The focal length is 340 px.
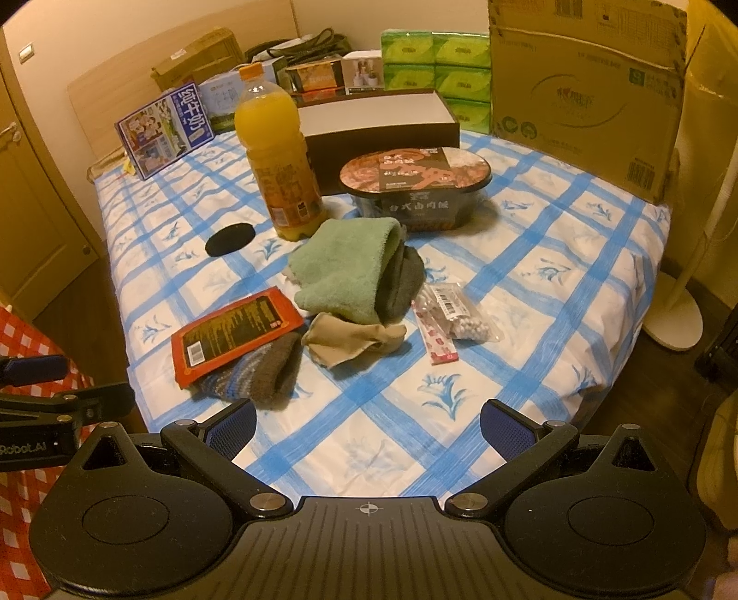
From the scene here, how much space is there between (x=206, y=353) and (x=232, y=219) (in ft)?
1.041

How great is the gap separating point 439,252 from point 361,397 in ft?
0.747

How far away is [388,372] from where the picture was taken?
0.352m

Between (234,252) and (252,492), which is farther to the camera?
(234,252)

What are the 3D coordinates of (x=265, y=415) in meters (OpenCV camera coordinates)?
(-0.105, 0.099, 0.336)

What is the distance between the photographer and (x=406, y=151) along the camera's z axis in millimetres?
484

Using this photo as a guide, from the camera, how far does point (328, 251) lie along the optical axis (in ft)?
1.323

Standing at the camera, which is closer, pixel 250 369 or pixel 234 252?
pixel 250 369

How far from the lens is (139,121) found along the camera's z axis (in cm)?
73.8

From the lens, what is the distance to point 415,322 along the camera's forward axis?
38.9 centimetres

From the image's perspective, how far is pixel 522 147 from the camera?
2.032ft

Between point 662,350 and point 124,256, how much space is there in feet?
5.121

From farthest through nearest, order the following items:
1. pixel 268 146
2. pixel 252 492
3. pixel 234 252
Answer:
1. pixel 234 252
2. pixel 268 146
3. pixel 252 492

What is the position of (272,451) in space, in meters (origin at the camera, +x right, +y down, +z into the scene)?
(-0.093, 0.128, 0.312)

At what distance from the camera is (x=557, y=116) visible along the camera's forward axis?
1.708ft

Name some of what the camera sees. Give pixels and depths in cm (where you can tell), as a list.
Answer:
- open dark box (378, 120)
- instant meal bowl (413, 185): 41.4 cm
- dark grey cloth (406, 282): 39.8 cm
- orange juice bottle (277, 157): 41.2 cm
- crumpled beige sock (355, 344): 34.2 cm
- clear snack bag (455, 314)

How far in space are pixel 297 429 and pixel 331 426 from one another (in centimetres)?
3.4

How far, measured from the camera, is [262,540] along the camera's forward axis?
0.046m
